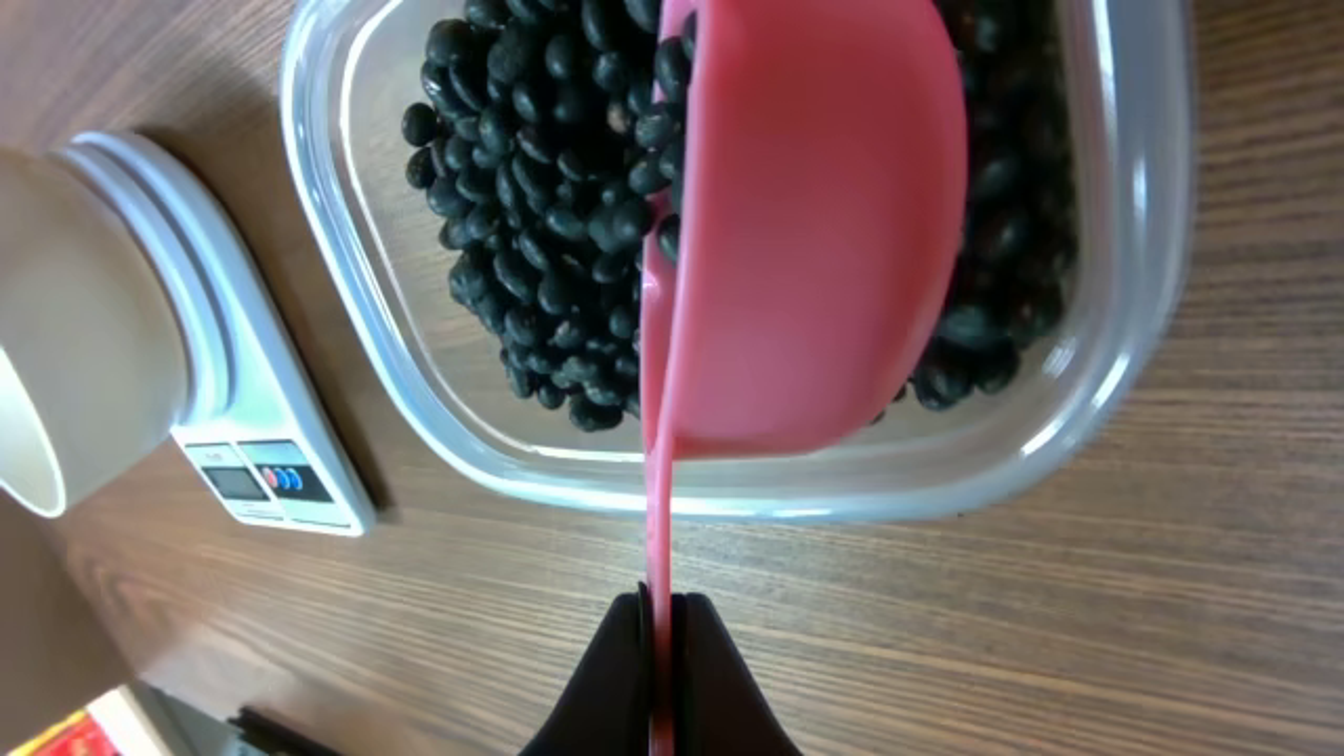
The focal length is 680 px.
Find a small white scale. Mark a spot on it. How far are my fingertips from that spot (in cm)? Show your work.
Where the fingertips would meet: at (663, 626), depth ≈ 9.5 cm
Small white scale: at (255, 433), depth ≈ 34.5 cm
Ahead = object depth − fingertip depth = 34.5 − 9.5 = 25.0 cm
Right of the fingertips ≈ -20.9 cm
Down from the fingertips ≈ -0.6 cm
Distance = √(ahead² + right² + down²) = √(25.0² + (-20.9)² + (-0.6)²) = 32.6 cm
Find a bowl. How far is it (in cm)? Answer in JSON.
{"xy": [931, 463], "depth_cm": 10.6}
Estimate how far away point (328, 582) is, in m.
0.436
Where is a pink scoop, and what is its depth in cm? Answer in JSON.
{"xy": [790, 313], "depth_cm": 8.8}
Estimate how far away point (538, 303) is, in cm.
15.9
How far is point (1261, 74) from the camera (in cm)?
12.0
